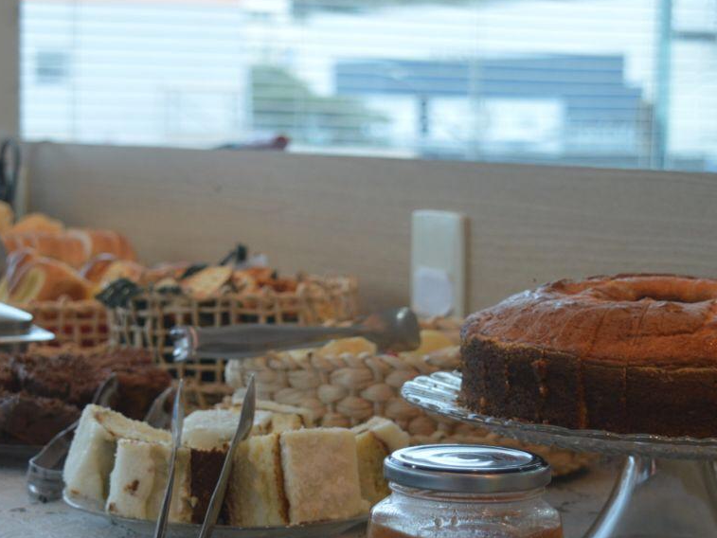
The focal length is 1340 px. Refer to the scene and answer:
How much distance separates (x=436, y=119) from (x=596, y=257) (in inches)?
142

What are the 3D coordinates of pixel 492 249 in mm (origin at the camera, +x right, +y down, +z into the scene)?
(134, -19, 1360)

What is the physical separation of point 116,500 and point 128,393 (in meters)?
0.23

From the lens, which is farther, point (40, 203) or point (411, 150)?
point (411, 150)

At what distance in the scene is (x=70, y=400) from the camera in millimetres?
1035

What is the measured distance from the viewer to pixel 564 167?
128 cm

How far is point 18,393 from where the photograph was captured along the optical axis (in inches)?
41.1

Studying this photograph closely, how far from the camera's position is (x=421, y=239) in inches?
57.0

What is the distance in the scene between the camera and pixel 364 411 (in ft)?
3.32

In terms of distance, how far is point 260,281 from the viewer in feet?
4.46

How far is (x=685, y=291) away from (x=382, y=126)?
163 inches

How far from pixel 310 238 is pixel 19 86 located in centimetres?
127

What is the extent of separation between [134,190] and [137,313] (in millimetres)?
823

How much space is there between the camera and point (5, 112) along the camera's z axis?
2681mm

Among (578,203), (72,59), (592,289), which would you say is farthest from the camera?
(72,59)

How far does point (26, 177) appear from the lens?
2361mm

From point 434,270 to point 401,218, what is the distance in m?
0.11

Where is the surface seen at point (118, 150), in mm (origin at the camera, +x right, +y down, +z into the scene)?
(-381, -189, 2119)

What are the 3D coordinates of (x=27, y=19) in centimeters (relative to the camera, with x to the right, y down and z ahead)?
(-96, -73, 388)

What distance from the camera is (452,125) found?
4.76 m

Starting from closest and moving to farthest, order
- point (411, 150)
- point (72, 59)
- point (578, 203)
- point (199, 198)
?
point (578, 203) → point (199, 198) → point (72, 59) → point (411, 150)

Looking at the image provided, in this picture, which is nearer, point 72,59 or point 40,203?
point 40,203

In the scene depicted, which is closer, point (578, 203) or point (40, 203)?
point (578, 203)
